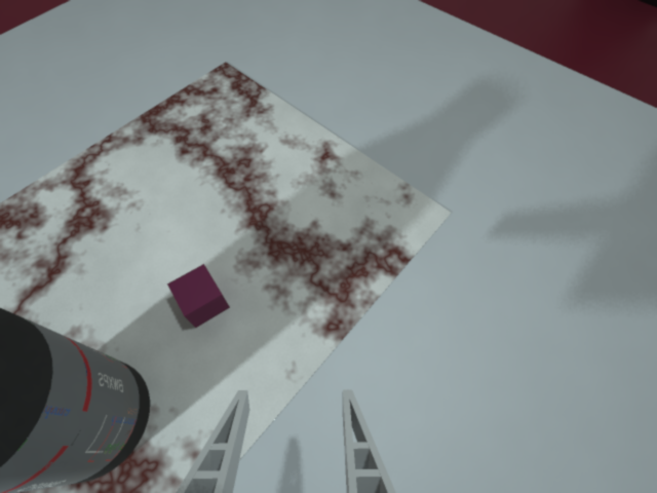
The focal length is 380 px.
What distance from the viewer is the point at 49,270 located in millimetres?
242

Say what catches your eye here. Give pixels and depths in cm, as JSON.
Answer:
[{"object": "block", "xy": [198, 296], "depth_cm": 21.3}]

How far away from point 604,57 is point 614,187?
1.996 metres

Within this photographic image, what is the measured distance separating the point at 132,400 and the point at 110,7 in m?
0.385

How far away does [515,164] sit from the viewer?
0.977 ft

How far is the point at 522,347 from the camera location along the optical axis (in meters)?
0.230

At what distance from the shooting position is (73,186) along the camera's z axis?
10.77 inches

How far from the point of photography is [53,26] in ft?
1.180

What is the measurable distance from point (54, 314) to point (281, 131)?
7.88 inches

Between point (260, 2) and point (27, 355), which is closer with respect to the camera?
point (27, 355)

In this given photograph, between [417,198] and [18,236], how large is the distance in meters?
0.275

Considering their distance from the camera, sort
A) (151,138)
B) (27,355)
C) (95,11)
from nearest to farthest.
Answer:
1. (27,355)
2. (151,138)
3. (95,11)

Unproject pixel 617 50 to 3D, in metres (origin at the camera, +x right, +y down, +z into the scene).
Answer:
(1.363, -0.923, 1.784)

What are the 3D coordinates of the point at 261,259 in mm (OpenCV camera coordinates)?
(-45, 9, 251)

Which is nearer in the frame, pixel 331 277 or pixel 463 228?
pixel 331 277

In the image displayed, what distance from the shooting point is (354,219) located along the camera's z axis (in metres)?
0.268

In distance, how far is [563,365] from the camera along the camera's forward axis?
226 millimetres

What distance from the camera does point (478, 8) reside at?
75.13 inches
